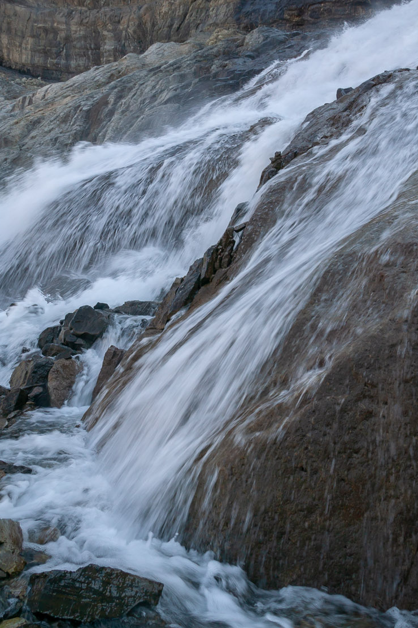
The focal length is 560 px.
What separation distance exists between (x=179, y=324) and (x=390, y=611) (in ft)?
11.5

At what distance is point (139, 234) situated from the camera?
1230 cm

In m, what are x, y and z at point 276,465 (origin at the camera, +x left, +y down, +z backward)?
(-0.39, 0.85, -3.24)

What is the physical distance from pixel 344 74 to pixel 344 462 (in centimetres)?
1553

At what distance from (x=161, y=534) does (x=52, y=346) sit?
15.9ft

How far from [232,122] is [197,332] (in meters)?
11.3

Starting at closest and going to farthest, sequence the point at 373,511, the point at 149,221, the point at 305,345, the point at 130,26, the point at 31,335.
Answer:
1. the point at 373,511
2. the point at 305,345
3. the point at 31,335
4. the point at 149,221
5. the point at 130,26

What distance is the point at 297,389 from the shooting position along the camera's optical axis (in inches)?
136

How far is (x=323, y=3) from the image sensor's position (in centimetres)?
1992

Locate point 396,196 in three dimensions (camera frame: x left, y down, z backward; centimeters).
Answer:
(-162, -102, -468)

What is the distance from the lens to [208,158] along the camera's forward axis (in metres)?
12.6

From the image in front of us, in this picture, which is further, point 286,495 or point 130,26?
point 130,26

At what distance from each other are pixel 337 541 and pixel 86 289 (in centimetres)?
881

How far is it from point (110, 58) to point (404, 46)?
1647 centimetres

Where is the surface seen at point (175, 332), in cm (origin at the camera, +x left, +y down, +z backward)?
(33, 18, -569)

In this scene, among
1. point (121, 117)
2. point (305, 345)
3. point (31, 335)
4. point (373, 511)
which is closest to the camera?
point (373, 511)

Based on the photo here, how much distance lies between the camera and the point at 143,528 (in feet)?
12.1

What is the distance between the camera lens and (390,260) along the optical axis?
3.60 m

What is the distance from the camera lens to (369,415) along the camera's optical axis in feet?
10.2

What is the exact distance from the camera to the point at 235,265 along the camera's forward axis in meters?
6.13

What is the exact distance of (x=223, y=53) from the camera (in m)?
19.3

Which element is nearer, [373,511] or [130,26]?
[373,511]
